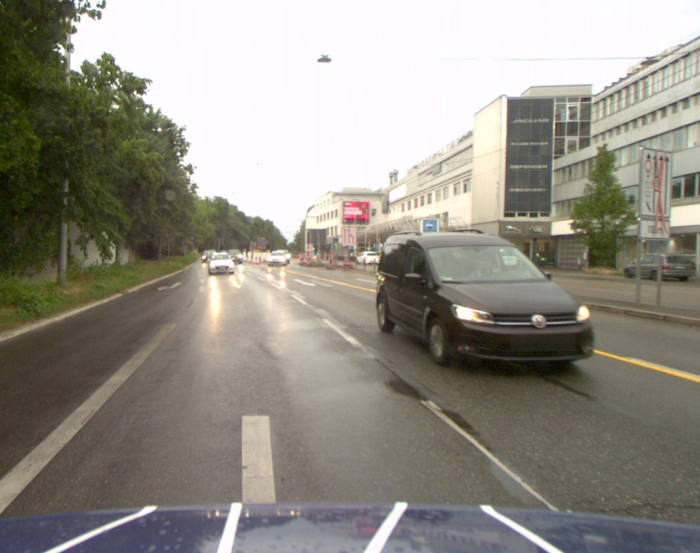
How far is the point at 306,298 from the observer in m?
16.6

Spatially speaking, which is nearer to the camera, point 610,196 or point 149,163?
point 149,163

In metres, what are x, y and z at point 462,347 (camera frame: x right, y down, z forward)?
(1.25, 0.85, 6.43)

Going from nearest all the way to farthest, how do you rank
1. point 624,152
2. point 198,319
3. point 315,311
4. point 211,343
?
point 211,343, point 198,319, point 315,311, point 624,152

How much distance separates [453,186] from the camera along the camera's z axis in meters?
75.4

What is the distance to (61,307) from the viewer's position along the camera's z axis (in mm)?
12186

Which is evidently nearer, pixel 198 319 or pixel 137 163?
pixel 198 319

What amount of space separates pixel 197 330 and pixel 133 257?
106 feet

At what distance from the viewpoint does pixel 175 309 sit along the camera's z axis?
1348 centimetres

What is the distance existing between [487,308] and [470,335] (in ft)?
1.61

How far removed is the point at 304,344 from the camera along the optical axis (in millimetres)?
8883

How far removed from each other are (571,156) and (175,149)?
40491mm

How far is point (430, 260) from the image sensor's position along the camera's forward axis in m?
9.66

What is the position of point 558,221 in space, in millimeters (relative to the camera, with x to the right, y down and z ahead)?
(21167, -6023, 58872)

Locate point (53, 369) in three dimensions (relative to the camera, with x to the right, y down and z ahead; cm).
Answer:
(-453, 144, 667)

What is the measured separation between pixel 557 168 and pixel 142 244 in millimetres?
45315

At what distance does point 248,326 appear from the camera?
34.3 ft

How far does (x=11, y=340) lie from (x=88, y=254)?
590 inches

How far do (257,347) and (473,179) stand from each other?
208 ft

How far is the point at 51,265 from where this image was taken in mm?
17529

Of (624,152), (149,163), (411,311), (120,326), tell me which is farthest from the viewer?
(624,152)

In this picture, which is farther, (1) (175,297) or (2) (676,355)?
(1) (175,297)

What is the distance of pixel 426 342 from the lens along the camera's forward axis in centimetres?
710
